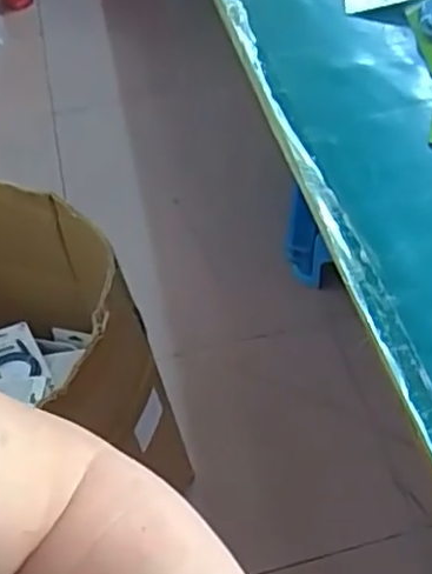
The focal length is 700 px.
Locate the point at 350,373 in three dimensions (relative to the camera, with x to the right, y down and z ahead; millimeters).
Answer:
(252, 163, 1289)

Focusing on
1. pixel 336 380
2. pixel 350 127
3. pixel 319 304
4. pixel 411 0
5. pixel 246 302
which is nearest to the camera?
pixel 350 127

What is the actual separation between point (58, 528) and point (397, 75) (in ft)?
1.916

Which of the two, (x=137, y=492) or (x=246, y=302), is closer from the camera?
(x=137, y=492)

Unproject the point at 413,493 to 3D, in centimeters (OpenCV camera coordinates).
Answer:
(33.4, 34.9, 112.4)

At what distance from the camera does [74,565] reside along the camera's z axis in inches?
11.90

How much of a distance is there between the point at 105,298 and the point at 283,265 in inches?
38.86

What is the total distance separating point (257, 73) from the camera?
750mm

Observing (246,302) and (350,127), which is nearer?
(350,127)

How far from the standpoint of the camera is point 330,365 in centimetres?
131.8

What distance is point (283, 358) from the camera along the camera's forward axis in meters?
1.368

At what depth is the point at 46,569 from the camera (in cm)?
30.6

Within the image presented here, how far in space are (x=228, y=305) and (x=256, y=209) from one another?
0.985ft

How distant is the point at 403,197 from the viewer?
597mm

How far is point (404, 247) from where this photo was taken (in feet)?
1.778

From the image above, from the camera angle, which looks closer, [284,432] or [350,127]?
[350,127]

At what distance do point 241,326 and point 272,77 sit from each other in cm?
126.4

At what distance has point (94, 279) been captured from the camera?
114.5 cm

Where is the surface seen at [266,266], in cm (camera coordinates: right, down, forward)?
(13.4, -5.1, 184.9)

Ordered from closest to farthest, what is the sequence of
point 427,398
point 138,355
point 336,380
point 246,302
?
point 427,398 < point 138,355 < point 336,380 < point 246,302

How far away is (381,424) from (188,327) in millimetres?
1003

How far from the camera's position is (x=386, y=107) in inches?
26.89

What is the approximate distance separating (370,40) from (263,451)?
76.4cm
